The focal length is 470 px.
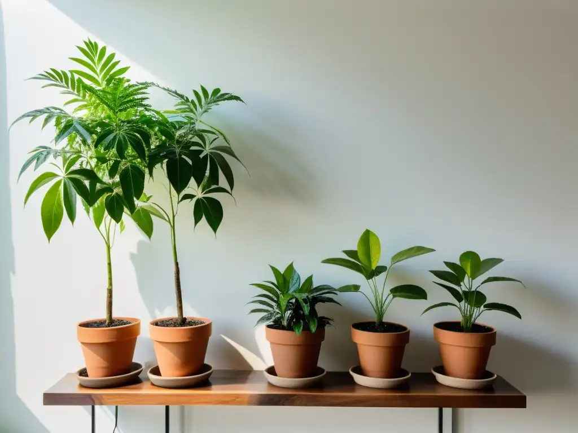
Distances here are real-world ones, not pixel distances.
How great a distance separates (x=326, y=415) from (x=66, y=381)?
781mm

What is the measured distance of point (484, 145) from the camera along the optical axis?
1.48 meters

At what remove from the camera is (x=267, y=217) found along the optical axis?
4.90ft

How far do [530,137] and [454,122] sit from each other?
24cm

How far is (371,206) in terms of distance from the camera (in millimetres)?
1487

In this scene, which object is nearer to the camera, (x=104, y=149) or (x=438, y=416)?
(x=104, y=149)

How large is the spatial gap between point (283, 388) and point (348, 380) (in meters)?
0.20

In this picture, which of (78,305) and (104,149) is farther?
(78,305)

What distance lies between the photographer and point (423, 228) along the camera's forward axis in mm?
1484

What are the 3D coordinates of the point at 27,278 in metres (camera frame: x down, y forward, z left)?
(0.20, 1.50, 0.83)

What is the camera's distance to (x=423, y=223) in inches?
58.4

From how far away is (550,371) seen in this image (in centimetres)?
147

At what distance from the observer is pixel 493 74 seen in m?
1.48

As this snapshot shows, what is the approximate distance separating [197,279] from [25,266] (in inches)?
21.6

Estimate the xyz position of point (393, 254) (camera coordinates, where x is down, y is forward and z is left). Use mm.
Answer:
(121, 1490, -332)

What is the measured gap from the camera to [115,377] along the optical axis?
129 cm

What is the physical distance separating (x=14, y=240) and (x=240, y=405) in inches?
34.9

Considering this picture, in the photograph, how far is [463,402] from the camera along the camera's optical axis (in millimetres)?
1232

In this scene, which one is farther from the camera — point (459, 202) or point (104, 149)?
point (459, 202)

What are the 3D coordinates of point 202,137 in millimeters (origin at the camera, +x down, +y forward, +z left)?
(-220, 1315, 242)

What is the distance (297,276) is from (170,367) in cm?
43
